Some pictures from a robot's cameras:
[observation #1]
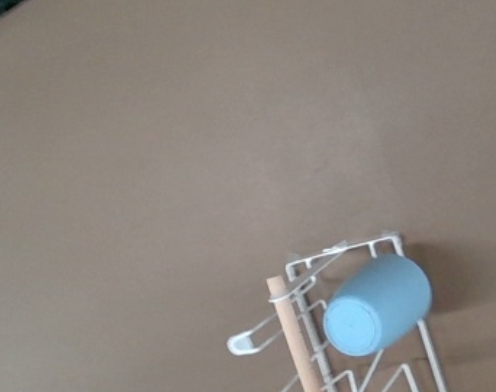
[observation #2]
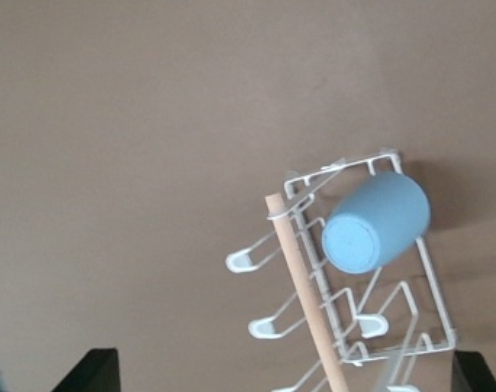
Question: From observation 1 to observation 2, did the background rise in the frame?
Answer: Yes.

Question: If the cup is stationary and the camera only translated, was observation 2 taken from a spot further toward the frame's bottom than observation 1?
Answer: Yes.

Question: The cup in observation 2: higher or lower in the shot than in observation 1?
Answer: Higher.

